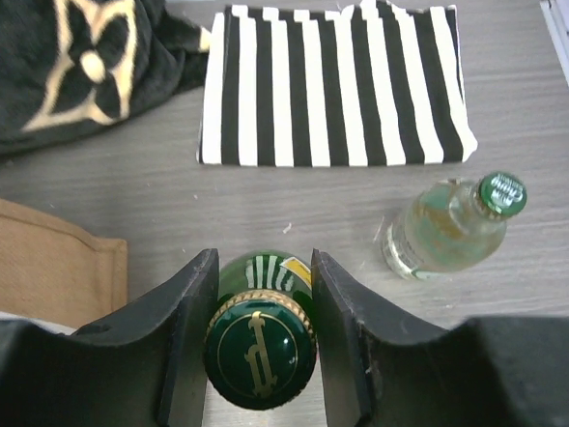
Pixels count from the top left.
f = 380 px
Prompt: Compute the depth of the green cap @ (503,193) in camera coordinates. Use m.
Response: 0.219

Prompt: Which sits further from the lens, the striped cloth @ (333,84) or pixel (500,195)?
Response: striped cloth @ (333,84)

Prompt: From the viewpoint of this shot, is the green bottle @ (259,355) under 0.045 m away? Return a boolean.
Response: false

